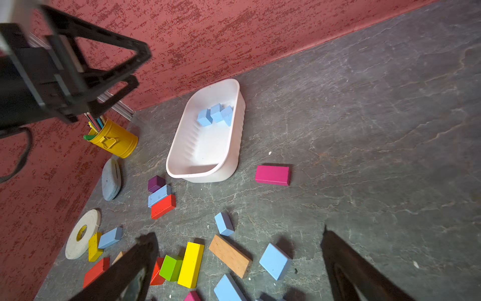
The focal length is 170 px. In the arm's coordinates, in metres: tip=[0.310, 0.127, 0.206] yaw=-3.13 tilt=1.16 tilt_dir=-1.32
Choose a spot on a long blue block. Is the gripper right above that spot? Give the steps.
Long blue block: at (159, 195)
Going straight down, the gripper lands at: (304, 266)
Gap right in the image ~ -0.308 m
Gap up in the image ~ 0.140 m
Image right, in the arm's axes = (cos(yaw), sin(yaw)) = (cos(-3.13), sin(-3.13)) = (-1.000, -0.012)
Image up, in the arm's axes = (-sin(yaw), cos(yaw)) = (0.012, -1.000)
Move = gap right * image right + gap up * image up = -0.308 * (-1.000, -0.012) + 0.140 * (0.012, -1.000) = (0.310, -0.136) m
Target = tip + move = (0.310, 0.127) + (0.310, -0.136) = (0.620, -0.009) m
Distance to move = sqrt(0.310**2 + (-0.136)**2) = 0.339 m
Lined up (within 0.02 m)? 0.339 >= 0.02, so no
